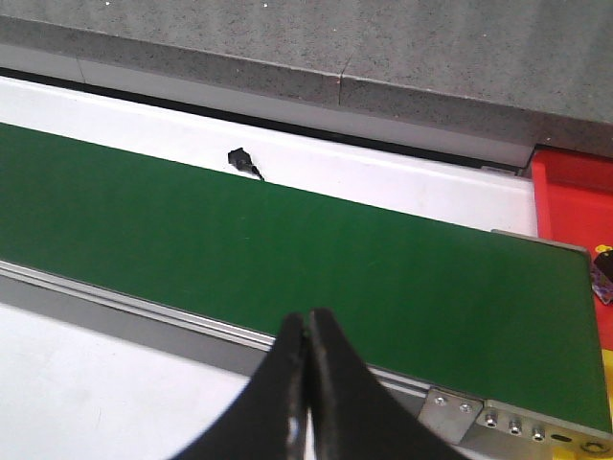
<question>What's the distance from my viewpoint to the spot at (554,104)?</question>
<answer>49.2 cm.</answer>
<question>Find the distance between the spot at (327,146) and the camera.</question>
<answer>58.7 cm.</answer>
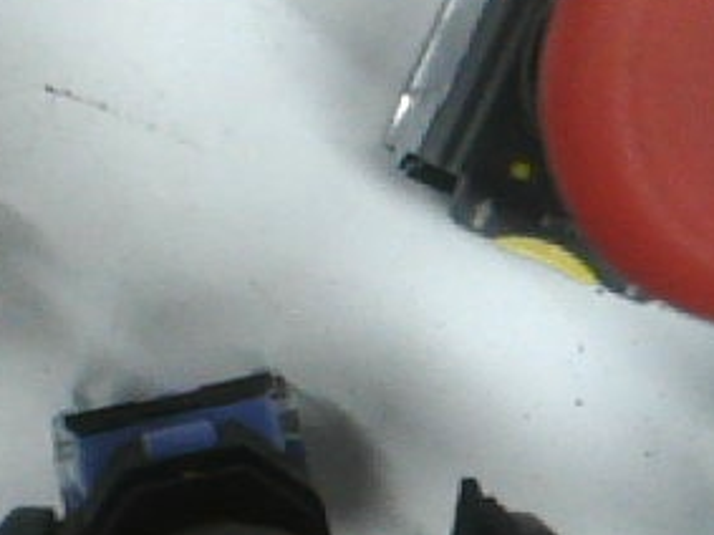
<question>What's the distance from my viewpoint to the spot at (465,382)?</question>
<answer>17.2 cm.</answer>
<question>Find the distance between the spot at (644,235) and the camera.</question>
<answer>9.4 cm.</answer>
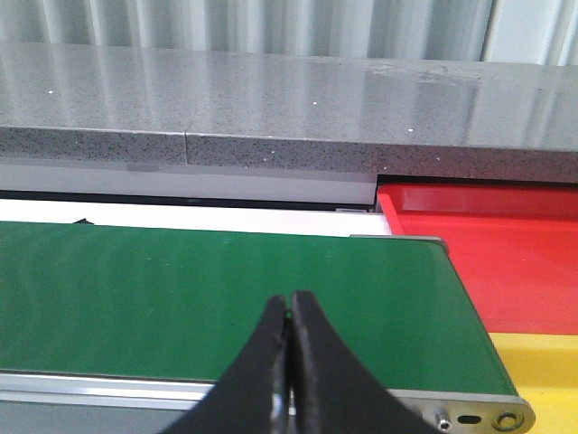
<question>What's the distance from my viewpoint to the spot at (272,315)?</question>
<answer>9.8 cm.</answer>
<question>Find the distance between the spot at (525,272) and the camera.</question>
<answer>44.0 cm.</answer>
